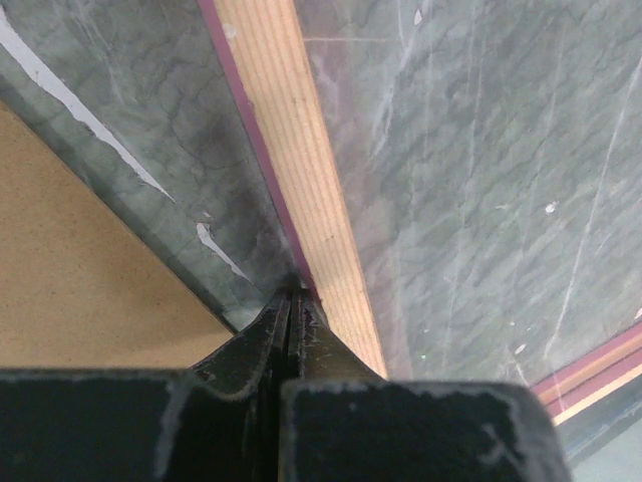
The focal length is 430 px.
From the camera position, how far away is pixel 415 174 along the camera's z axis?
147 mm

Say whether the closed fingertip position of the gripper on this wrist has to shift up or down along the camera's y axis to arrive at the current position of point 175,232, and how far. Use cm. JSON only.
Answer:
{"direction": "up", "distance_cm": 2.1}

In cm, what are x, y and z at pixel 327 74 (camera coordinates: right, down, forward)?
(0.2, -4.5, 11.7)

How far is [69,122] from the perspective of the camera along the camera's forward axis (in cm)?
9.7

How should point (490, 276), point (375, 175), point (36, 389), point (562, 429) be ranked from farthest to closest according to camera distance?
point (562, 429)
point (490, 276)
point (375, 175)
point (36, 389)

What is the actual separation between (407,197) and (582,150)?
82mm

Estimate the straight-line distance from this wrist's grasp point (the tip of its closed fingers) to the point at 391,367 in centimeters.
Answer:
7.9

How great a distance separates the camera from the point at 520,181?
0.171 meters

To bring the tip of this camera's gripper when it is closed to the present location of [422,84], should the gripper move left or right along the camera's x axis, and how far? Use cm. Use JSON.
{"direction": "right", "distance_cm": 4.0}

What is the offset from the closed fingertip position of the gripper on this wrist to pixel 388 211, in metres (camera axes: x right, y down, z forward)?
(0.033, -0.029, 0.002)

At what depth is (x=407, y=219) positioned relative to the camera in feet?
0.514

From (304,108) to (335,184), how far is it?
21 millimetres

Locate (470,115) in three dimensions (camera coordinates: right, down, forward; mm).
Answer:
(49, -41, 143)

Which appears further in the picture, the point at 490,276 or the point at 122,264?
the point at 490,276

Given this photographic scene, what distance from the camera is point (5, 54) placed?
0.086m

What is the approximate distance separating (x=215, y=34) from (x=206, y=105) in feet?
0.055

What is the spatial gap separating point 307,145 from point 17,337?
0.094m

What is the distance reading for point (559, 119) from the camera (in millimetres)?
161

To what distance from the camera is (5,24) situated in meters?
0.084

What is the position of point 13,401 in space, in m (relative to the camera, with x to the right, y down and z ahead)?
(-0.023, 0.012, 0.032)

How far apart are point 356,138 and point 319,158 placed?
0.030m

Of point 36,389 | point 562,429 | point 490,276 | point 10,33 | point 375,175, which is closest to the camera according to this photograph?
point 36,389

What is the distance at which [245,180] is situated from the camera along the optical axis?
123 mm

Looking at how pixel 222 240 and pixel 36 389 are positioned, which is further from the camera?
pixel 222 240

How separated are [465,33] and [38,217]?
0.412ft

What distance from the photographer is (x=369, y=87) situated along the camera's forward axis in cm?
12.3
